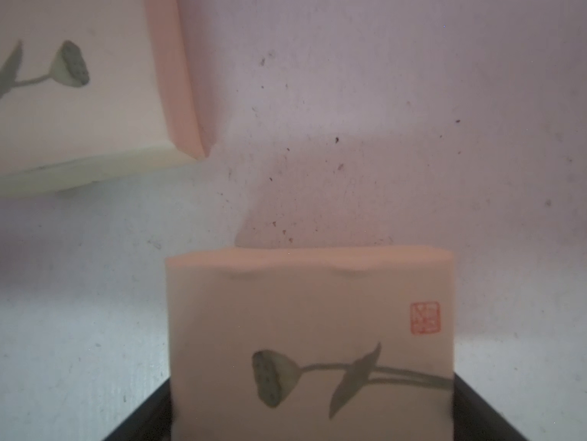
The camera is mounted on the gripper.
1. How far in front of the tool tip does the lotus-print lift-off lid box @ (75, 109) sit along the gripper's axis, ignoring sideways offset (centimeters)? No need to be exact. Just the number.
4
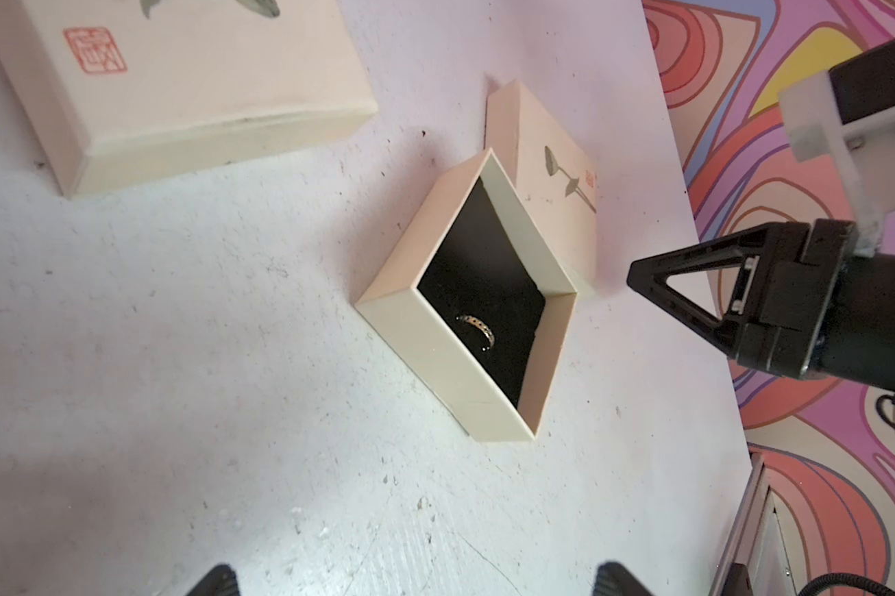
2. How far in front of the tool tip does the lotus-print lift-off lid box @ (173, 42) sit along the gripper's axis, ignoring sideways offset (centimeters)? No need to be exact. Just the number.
6
